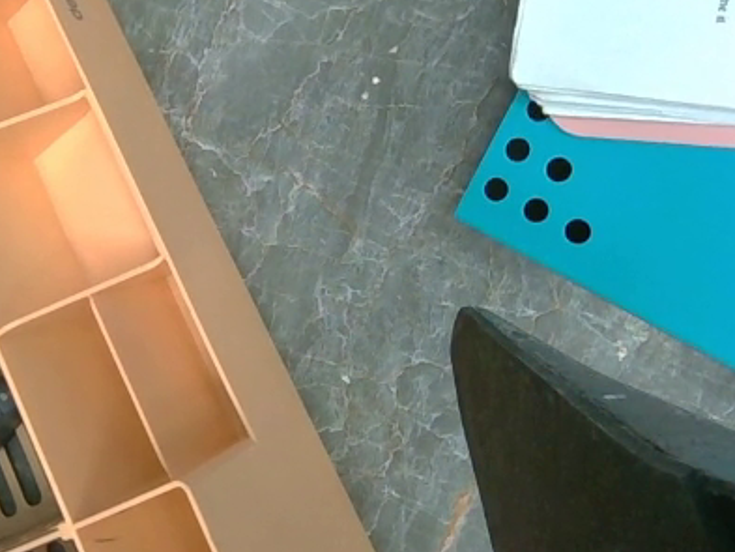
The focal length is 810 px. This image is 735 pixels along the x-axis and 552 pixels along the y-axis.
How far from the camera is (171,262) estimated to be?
1.043ft

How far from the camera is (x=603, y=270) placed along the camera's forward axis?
10.86 inches

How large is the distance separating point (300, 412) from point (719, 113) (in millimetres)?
192

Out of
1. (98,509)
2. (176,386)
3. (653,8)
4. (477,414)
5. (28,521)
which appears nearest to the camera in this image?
(477,414)

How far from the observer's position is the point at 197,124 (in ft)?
1.158

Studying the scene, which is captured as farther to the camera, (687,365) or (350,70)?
(350,70)

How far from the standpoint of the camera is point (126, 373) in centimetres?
31.2

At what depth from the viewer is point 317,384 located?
34.9 cm

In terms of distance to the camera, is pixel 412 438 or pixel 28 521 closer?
pixel 412 438

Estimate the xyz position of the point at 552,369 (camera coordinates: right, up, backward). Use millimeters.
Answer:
(24, -12, -116)

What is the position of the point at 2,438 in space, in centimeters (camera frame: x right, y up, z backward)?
(-19.9, -9.0, -42.0)

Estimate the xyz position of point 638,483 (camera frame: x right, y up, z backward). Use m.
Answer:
(0.027, -0.021, -0.090)

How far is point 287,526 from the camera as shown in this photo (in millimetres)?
308

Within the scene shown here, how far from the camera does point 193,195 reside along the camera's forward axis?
1.156 feet

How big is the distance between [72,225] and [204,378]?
0.095m

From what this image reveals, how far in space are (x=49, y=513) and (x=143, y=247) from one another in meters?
0.173

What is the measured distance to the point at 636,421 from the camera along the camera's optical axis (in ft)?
0.323

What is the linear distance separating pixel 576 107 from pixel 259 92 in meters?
0.135

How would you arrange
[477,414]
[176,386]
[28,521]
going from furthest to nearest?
[28,521] > [176,386] > [477,414]

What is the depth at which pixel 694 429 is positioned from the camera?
0.325ft

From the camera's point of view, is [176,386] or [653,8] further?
[176,386]

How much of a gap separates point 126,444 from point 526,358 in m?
0.247

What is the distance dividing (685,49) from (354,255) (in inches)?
5.48
